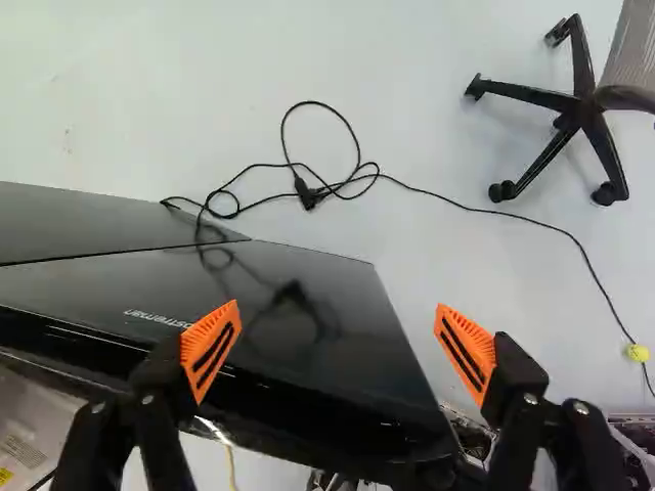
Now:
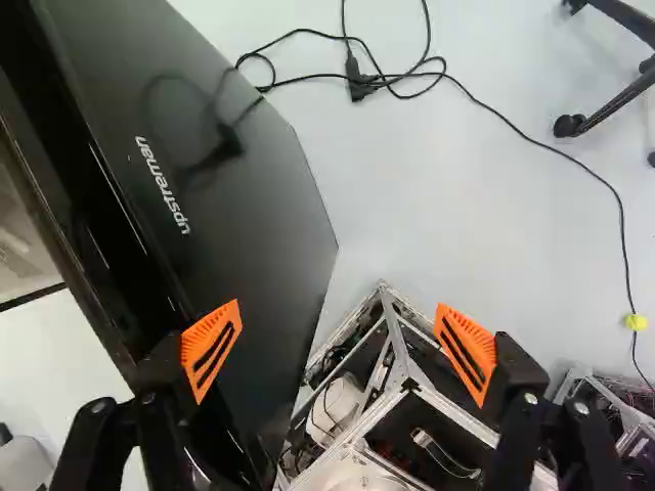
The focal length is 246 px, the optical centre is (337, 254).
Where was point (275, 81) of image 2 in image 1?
[240, 208]
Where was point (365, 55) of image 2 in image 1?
[309, 174]
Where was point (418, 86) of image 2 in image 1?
[359, 188]
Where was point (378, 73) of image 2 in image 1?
[323, 185]
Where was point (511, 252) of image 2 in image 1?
[487, 310]
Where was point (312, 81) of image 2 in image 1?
[269, 202]
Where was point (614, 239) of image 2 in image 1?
[585, 278]
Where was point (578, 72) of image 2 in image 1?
[497, 143]
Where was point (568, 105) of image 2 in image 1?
[495, 174]
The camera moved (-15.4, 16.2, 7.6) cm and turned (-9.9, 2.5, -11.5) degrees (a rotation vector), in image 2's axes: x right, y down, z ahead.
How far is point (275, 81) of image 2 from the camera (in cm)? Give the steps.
In image 1: (240, 208)
Lens distortion: small
Without the rotation = (240, 208) rotated by (9.9, -2.5, 11.5) degrees = (238, 140)
Disparity in y = 140 - 81 = 59 px
Pixels from centre = 140 - 254 = -114 px
Depth = (focal length * move down - pixels from centre * move ahead) / disparity = (246 * 16.2 - (-114) * 7.6) / 59 = (3985.2 - (-866.4)) / 59 = 4851.6 / 59 = 82.2 cm
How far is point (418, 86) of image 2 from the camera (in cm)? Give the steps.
In image 1: (359, 188)
Lens distortion: small
Without the rotation = (359, 188) rotated by (9.9, -2.5, 11.5) degrees = (367, 146)
Disparity in y = 146 - 86 = 60 px
Pixels from centre = 146 - 254 = -108 px
Depth = (focal length * move down - pixels from centre * move ahead) / disparity = (246 * 16.2 - (-108) * 7.6) / 60 = (3985.2 - (-820.8)) / 60 = 4806 / 60 = 80.1 cm
